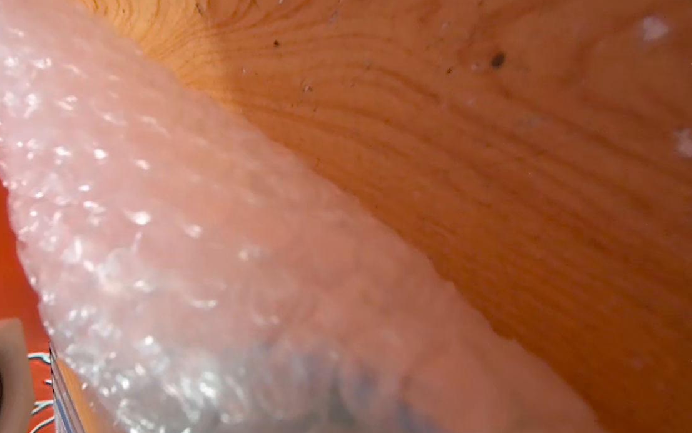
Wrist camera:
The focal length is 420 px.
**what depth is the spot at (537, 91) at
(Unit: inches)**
Roughly 3.7 in.

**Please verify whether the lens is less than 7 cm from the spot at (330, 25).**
No.

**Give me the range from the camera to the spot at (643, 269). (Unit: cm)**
Roughly 8.7 cm.

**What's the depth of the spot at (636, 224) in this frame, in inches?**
Roughly 3.4 in.

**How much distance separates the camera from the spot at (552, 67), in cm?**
Roughly 9.1 cm.

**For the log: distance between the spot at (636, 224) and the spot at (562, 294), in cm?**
Roughly 1.7 cm.

